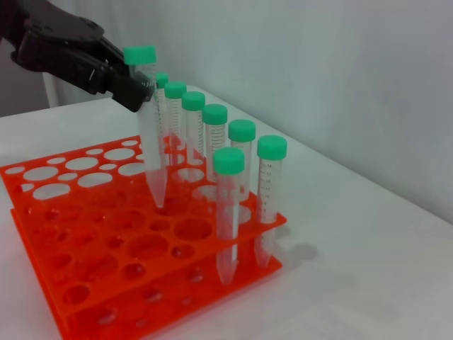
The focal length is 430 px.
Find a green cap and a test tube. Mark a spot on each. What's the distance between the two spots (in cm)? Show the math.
Green cap: pixel (228, 159), depth ≈ 28.0 cm
Test tube: pixel (272, 146), depth ≈ 30.0 cm
Difference across the image ≈ 3.2 cm
Depth difference = 30.0 - 28.0 = 2.0 cm
Straight-line distance = sqrt(difference across the image^2 + depth difference^2) = sqrt(3.2^2 + 2.0^2) = 3.8 cm
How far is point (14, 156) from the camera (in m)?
0.546
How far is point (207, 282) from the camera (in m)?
0.345
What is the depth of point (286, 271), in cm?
37.5
